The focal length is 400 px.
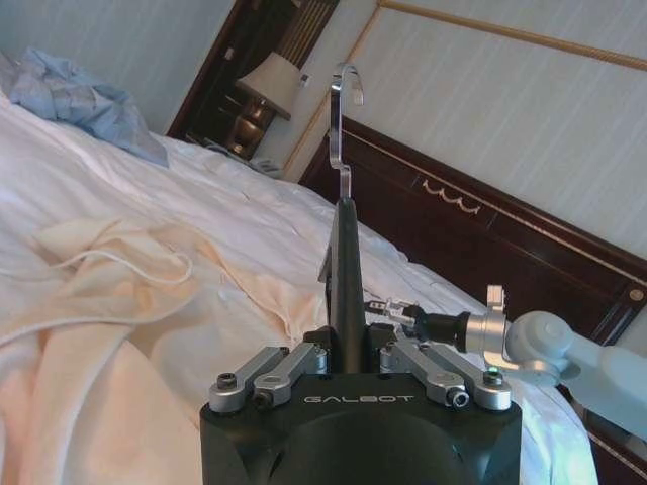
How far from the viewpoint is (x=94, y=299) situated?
35.3cm

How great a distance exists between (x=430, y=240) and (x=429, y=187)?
0.30m

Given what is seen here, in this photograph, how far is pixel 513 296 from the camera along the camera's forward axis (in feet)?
6.15

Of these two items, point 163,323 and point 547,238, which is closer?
point 163,323

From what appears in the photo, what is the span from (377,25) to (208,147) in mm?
1380

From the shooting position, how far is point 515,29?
7.011 feet

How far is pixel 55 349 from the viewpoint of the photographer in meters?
0.29

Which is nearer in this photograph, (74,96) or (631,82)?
(74,96)

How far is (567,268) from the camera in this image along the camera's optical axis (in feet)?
5.79

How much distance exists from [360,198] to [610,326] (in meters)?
1.40

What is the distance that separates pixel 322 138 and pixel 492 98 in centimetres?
106.1

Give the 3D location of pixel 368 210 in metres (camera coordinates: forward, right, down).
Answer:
(2.372, 0.257, -0.220)

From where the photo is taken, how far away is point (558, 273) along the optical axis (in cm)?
178.0

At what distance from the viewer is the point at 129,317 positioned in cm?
36.3

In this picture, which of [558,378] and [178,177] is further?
[178,177]

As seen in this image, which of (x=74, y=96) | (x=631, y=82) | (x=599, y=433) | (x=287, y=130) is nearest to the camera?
(x=74, y=96)

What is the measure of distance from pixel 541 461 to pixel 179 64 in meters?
3.83

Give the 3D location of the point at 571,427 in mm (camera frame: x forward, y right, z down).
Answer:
(870, 543, 397)

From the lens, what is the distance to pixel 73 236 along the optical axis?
1.511ft

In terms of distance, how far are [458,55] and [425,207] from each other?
0.93m

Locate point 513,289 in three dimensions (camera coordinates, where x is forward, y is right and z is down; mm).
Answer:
(1876, 887, 198)

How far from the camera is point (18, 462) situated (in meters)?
0.21

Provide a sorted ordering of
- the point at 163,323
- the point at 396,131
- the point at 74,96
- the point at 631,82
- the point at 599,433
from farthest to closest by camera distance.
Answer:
the point at 396,131
the point at 631,82
the point at 599,433
the point at 74,96
the point at 163,323
